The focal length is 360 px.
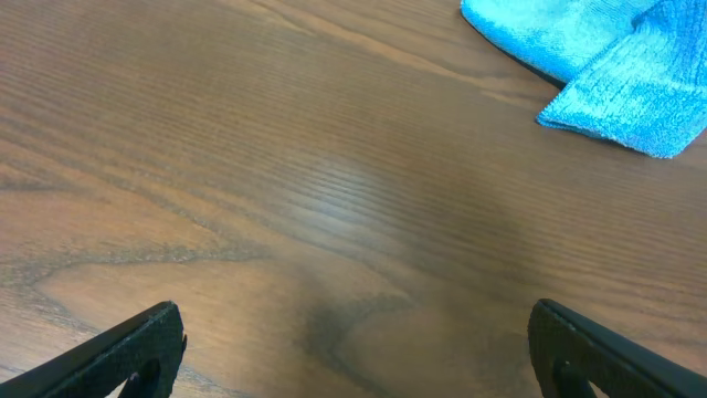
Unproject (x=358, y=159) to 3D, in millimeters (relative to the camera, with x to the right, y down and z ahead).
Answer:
(5, -24, 229)

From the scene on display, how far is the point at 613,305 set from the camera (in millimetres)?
213

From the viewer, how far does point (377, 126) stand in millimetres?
246

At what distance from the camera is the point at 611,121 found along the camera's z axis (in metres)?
0.260

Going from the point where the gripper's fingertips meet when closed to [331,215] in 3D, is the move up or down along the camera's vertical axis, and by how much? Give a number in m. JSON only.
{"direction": "up", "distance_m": 0.025}

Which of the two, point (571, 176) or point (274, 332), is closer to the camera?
point (274, 332)

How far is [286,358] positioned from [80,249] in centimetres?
11.3

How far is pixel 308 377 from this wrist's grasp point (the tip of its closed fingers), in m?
0.087

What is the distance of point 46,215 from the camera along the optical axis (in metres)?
0.177

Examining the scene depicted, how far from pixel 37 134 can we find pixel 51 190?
1.53 inches

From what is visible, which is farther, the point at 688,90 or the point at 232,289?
the point at 688,90

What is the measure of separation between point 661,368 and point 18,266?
23.1 cm

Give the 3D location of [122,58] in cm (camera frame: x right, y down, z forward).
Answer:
(-14.9, -9.1, 23.2)

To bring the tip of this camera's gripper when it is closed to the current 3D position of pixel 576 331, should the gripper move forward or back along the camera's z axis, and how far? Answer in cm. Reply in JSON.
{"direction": "back", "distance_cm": 1.8}

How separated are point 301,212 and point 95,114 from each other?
0.135 m

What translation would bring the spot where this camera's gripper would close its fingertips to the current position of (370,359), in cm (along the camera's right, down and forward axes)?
(1.0, 4.4, 7.9)

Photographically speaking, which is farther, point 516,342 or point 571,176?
point 571,176

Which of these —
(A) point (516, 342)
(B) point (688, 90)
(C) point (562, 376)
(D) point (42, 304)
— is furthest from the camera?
(B) point (688, 90)

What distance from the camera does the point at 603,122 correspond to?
0.261 m

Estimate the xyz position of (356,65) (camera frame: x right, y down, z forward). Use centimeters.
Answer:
(0.5, -10.0, 27.1)

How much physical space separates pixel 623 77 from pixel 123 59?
1.148 feet

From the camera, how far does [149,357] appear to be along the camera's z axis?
8.0 cm

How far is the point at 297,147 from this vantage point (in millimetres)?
225

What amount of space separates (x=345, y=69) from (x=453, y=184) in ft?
0.384

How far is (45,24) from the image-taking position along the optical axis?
0.234m

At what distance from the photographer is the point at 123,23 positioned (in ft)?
0.810

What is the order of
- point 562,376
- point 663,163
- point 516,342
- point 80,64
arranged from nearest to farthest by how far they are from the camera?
point 562,376 → point 516,342 → point 80,64 → point 663,163
